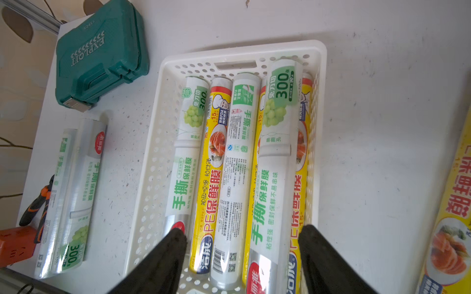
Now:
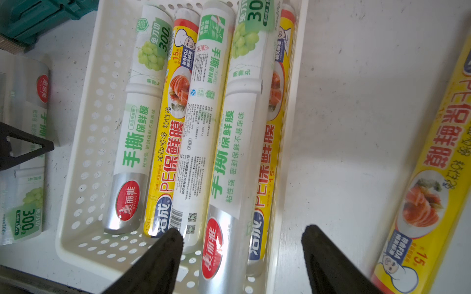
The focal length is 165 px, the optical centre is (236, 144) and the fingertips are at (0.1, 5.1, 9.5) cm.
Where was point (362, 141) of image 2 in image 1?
[384, 185]
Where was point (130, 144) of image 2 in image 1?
[178, 190]
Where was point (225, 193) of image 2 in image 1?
[265, 241]
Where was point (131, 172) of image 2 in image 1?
[179, 214]
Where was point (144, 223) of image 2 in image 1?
[190, 259]
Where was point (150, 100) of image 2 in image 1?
[193, 152]
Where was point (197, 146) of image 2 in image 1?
[235, 193]
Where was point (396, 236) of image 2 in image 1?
[426, 282]
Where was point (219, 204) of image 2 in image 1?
[260, 250]
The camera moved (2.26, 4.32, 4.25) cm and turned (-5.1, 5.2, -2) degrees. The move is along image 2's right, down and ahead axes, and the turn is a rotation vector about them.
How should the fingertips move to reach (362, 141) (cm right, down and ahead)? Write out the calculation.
Same point in image 1: (384, 185)
Lens distortion: small, but non-square pixels can throw off triangulation
Estimated depth ≈ 21.1 cm
Right of the camera = (x - centre x) × depth / focal length = (362 - 236) × 21.1 / 165 = 16.1 cm
Down from the camera = (y - centre y) × depth / focal length = (141 - 144) × 21.1 / 165 = -0.4 cm
From the fingertips = (right, down, depth) - fingertips = (16.1, -0.4, 21.1) - (0.1, 5.1, 9.5) = (16.0, -5.5, 11.6) cm
Between the fingers? no
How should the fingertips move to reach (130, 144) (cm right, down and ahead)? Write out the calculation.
Same point in image 1: (178, 190)
Lens distortion: small
Without the rotation = (178, 190) rotated by (5.1, -5.2, 2) degrees = (161, 174)
Parallax in x = 161 - 130 = 31 px
Pixels from centre = 161 - 236 = -75 px
Depth = (focal length × move right - pixels from centre × move ahead) / parallax = (165 × 2.26 - (-75) × 4.25) / 31 = (372.9 - (-318.75)) / 31 = 691.65 / 31 = 22.3 cm
Right of the camera = (x - centre x) × depth / focal length = (130 - 236) × 22.3 / 165 = -14.3 cm
Down from the camera = (y - centre y) × depth / focal length = (144 - 144) × 22.3 / 165 = 0.0 cm
From the fingertips = (right, down, depth) - fingertips = (-14.3, 0.0, 22.3) - (0.1, 5.1, 9.5) = (-14.4, -5.1, 12.8) cm
Between the fingers? no
